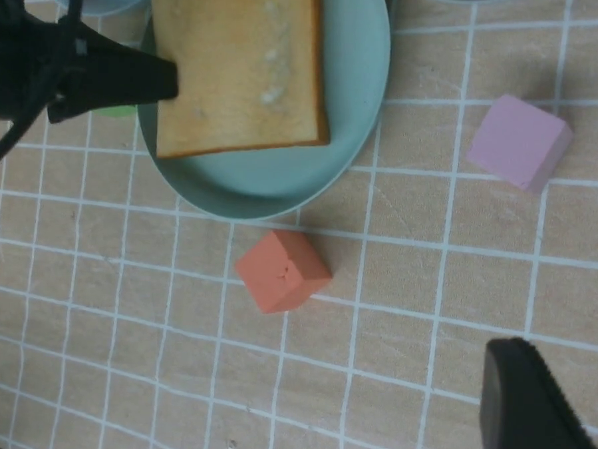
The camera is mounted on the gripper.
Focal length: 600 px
At which pixel can you see an orange-red cube, and how far away, in centimetres? [282, 270], 35.1 cm
